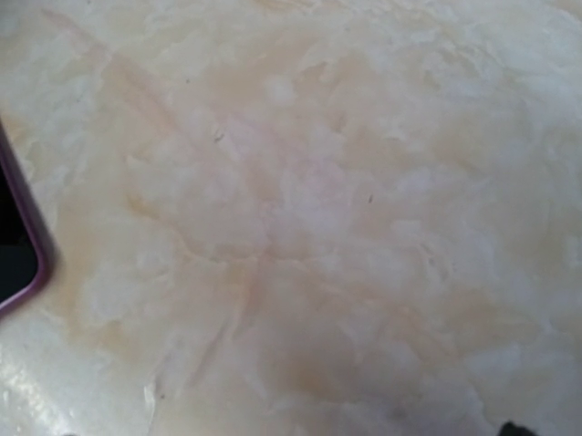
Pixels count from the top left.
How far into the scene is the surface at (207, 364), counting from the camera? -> Its depth is about 178 millimetres.
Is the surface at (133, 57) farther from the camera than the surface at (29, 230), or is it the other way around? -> the surface at (133, 57)
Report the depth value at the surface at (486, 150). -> I'd estimate 204 millimetres.
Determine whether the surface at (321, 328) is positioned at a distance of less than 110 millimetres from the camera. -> no
